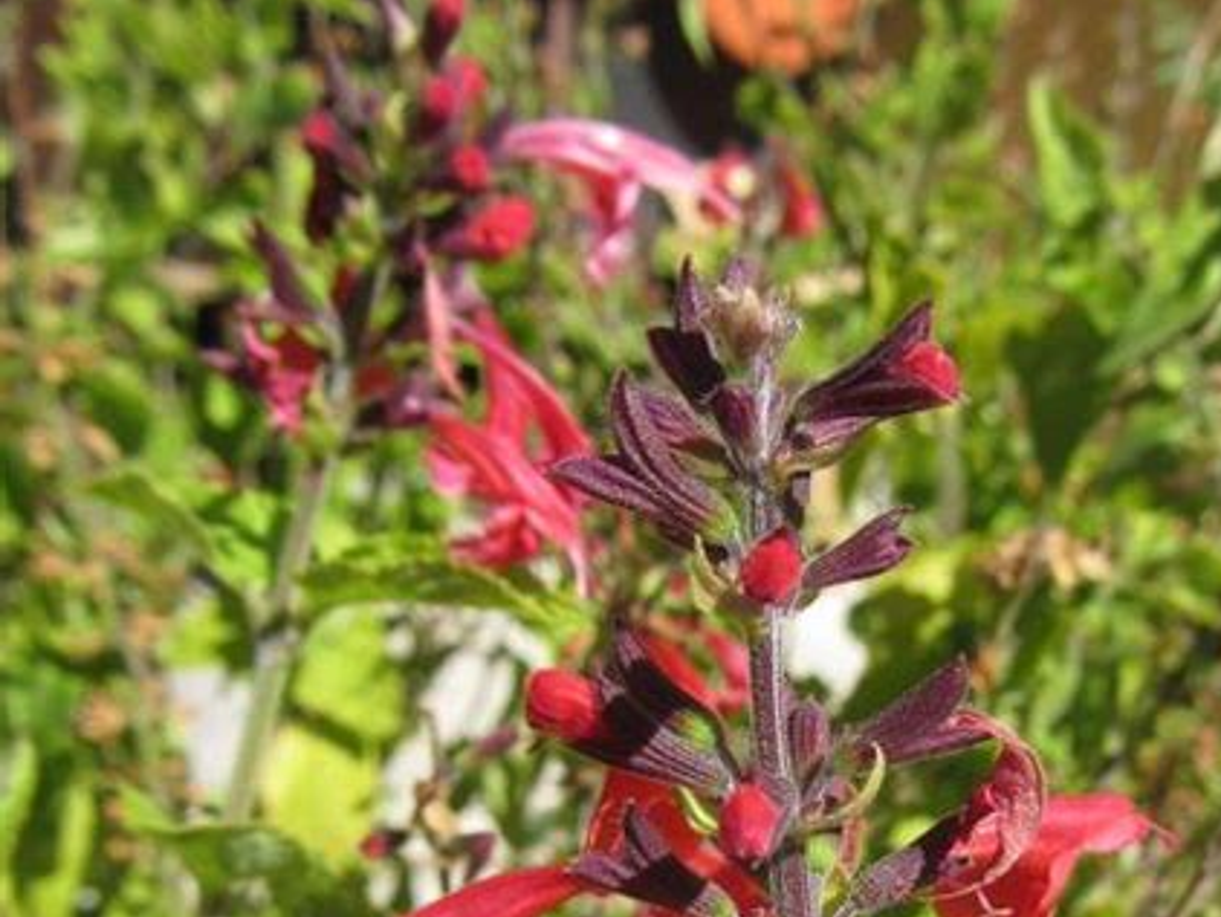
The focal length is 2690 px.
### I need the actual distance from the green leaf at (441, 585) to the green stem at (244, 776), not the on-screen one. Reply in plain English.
The vector from the green leaf at (441, 585) to the green stem at (244, 776) has a length of 5.1 centimeters.

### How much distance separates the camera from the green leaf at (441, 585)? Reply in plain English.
The range from the camera to the green leaf at (441, 585) is 28.0 centimeters.

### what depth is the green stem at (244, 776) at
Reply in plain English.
The distance between the lens and the green stem at (244, 776) is 31.9 centimeters.

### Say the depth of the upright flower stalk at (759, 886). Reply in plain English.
From where the picture was taken, the upright flower stalk at (759, 886) is about 21.8 centimeters away.

